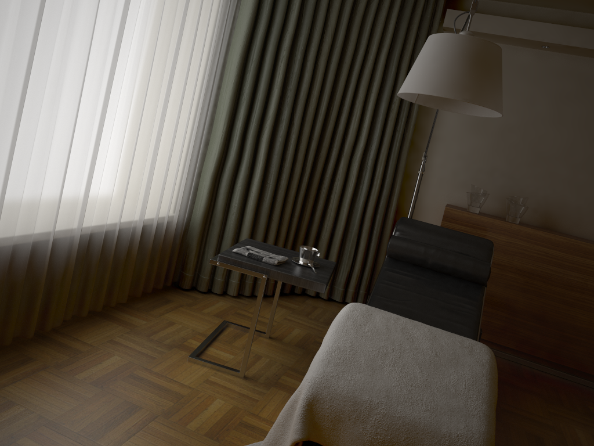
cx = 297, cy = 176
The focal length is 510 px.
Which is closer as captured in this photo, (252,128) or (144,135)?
(144,135)

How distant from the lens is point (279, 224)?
353 centimetres

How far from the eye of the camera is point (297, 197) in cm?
357

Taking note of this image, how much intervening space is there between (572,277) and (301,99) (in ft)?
6.93

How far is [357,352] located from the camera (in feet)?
5.97

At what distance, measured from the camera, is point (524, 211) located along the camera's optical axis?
3.52 meters

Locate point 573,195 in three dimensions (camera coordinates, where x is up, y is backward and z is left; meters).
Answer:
(-0.14, -3.71, -2.01)

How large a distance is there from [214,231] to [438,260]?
1409mm

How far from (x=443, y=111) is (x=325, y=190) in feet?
3.82

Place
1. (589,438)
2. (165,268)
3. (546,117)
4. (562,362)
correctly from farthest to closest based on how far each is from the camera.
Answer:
(546,117)
(562,362)
(165,268)
(589,438)

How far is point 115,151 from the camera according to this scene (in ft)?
8.01

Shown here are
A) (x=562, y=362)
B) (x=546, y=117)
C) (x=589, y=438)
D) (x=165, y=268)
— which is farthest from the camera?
(x=546, y=117)

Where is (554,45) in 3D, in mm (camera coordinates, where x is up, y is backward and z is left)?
(919, -3592, -1808)

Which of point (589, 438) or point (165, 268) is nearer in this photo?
point (589, 438)

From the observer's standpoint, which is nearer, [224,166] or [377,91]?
[224,166]

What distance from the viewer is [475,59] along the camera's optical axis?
203 cm

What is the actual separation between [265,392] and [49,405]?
876mm

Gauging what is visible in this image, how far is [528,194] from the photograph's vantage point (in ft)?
12.5

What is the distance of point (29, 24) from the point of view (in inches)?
71.2

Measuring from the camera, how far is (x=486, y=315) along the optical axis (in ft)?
11.4

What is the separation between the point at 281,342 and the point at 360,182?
1.39 metres

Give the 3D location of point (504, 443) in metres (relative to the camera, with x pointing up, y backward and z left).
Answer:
(-1.20, -2.31, -0.94)

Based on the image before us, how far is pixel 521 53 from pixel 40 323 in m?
3.57
